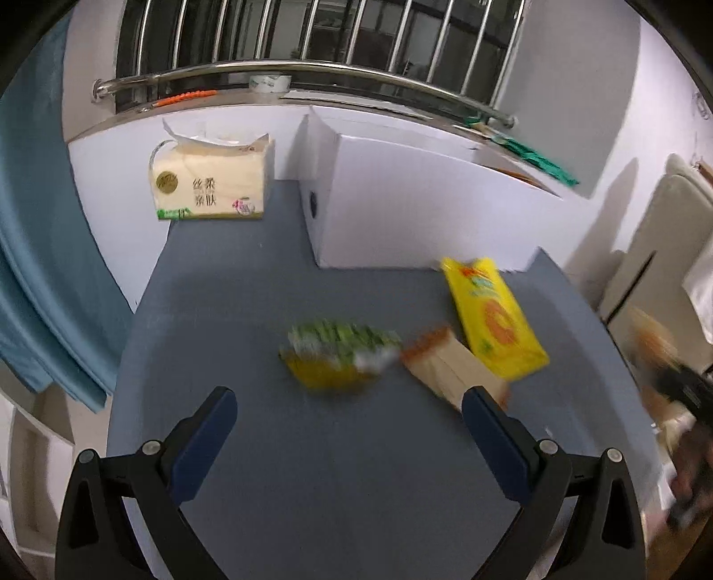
**Question:** How far do you reckon the tissue pack near 212,181 is from the white box near 424,214?
**Answer:** Around 0.208 meters, point to point.

**Question:** Between point 420,504 and the yellow snack bag near 495,319, which is at greater depth?
**Answer:** The yellow snack bag near 495,319 is further away.

**Question:** Not the pixel distance, the real one: how far is the yellow snack bag near 495,319 from point 538,128?
**Answer:** Straight line: 0.853 meters.

**Question:** Point 538,128 — depth?
**Answer:** Maybe 0.587 meters.

**Question:** What's the camera depth reading for the white box near 424,214?
**Answer:** Depth: 0.215 meters.

